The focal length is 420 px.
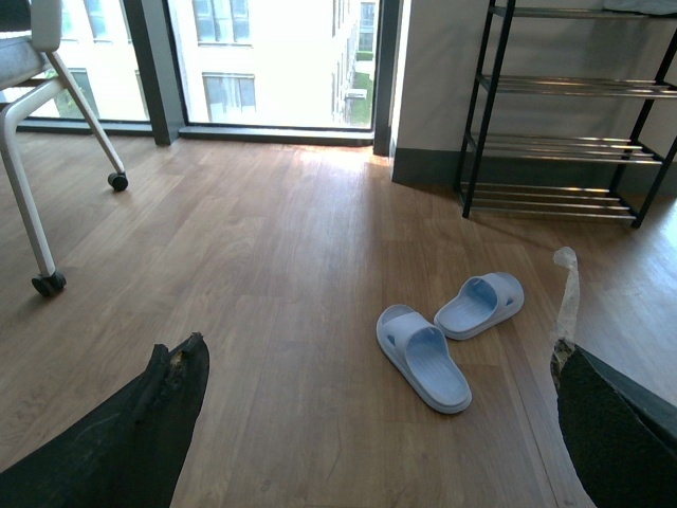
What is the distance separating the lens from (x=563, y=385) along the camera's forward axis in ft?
0.296

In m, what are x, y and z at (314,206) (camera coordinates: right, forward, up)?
(-0.069, 1.265, 0.158)

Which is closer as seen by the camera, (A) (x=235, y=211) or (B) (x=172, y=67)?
(A) (x=235, y=211)

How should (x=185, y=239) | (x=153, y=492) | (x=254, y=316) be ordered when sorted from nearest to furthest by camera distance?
(x=153, y=492), (x=254, y=316), (x=185, y=239)

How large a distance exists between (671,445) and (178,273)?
3.283ft

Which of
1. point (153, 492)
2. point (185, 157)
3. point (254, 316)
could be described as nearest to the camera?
point (153, 492)

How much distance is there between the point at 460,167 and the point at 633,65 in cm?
52.3

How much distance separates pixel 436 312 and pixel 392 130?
85.6cm

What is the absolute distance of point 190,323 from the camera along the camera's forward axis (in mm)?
832

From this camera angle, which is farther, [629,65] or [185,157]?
[185,157]

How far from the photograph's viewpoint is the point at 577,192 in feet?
4.397

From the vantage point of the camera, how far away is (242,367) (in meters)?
0.742

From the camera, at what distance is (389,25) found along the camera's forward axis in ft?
4.497

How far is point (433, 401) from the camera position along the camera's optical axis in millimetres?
679

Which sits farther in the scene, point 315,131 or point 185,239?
point 315,131

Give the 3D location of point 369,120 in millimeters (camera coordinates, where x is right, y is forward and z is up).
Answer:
(138, 1828, 606)

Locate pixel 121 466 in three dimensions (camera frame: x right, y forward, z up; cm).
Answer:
(-3.4, 6.6, -3.3)

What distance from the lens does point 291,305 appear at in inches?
34.58

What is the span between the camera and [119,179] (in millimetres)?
1351

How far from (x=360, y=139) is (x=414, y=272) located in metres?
0.904

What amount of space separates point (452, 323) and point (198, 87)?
154.7cm

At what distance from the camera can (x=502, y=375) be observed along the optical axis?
731 millimetres

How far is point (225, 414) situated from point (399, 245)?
1.977 feet
